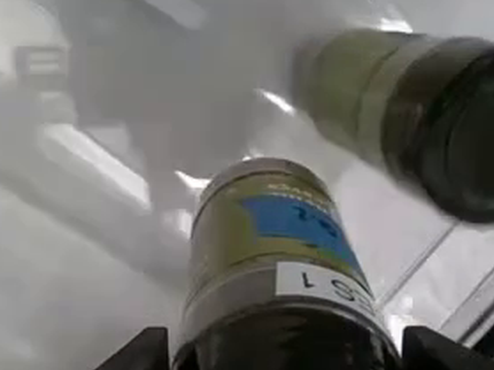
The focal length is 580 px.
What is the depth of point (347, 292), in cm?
10.6
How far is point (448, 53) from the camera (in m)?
0.15
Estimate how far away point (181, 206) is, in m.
0.24
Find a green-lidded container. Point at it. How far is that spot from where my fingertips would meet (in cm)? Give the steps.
Where the fingertips would meet: at (295, 353), depth ~ 10.9 cm
Green-lidded container: at (454, 110), depth ~ 14.3 cm
Forward = object depth - fingertip depth = 14.3 - 10.9 = 3.4 cm
Right of the fingertips ~ 4.3 cm
Down from the fingertips ~ -5.5 cm
Total distance = sqrt(forward**2 + right**2 + down**2) = sqrt(3.4**2 + 4.3**2 + (-5.5)**2) = 7.8 cm
